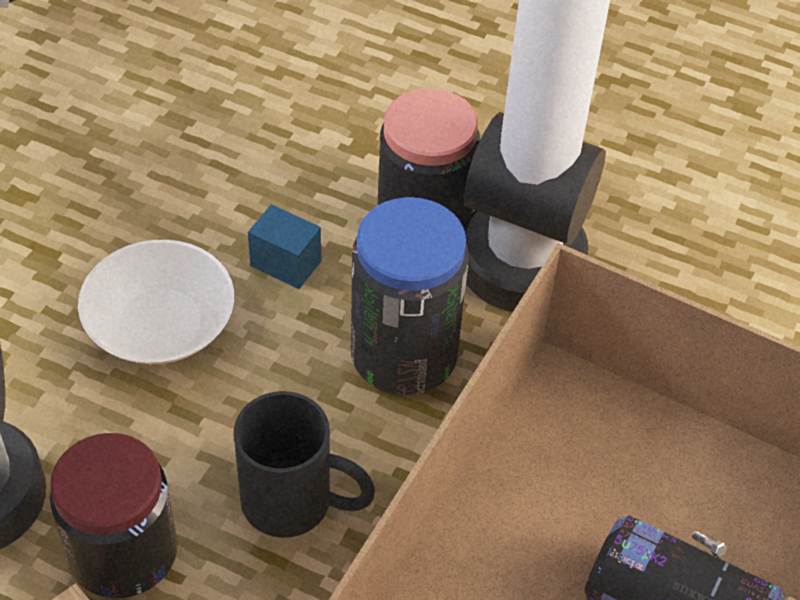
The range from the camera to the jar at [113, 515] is 96.2 cm.
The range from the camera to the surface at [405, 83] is 136.6 cm.
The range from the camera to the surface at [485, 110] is 134.8 cm.
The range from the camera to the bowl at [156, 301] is 119.7 cm.
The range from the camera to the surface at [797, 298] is 122.7 cm.
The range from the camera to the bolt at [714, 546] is 101.6 cm.
